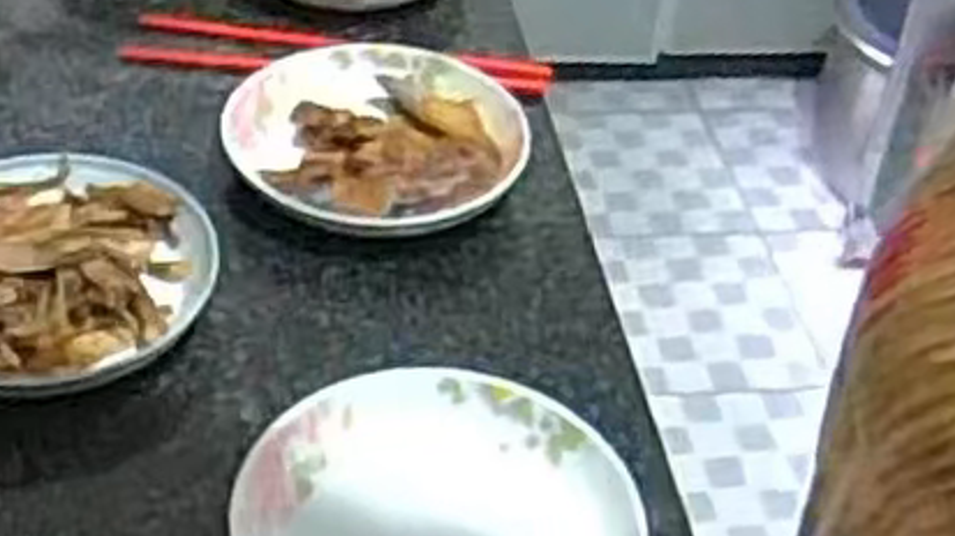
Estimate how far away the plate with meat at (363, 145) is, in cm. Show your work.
Edges: (218, 141), (530, 141)
Actual span ≈ 16.3 cm
Span in the image = 530 - 218 = 312 px
Focal length ≈ 1490 px
Depth = focal length · actual span / span in the image = 1490 · 16.3 / 312 = 77.8 cm
